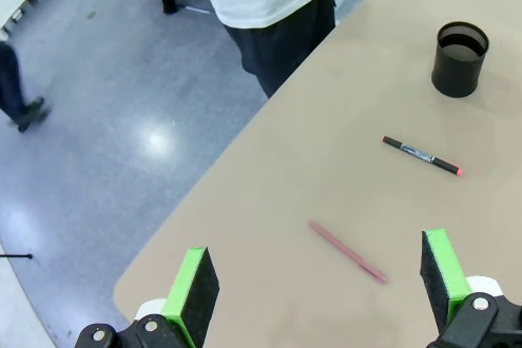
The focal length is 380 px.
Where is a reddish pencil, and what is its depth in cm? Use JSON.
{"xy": [347, 251], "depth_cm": 52.8}
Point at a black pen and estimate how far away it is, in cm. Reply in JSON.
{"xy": [422, 156], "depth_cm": 57.0}
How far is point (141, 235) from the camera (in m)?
1.612
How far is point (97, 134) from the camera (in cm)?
194.1
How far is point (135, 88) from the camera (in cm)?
204.5
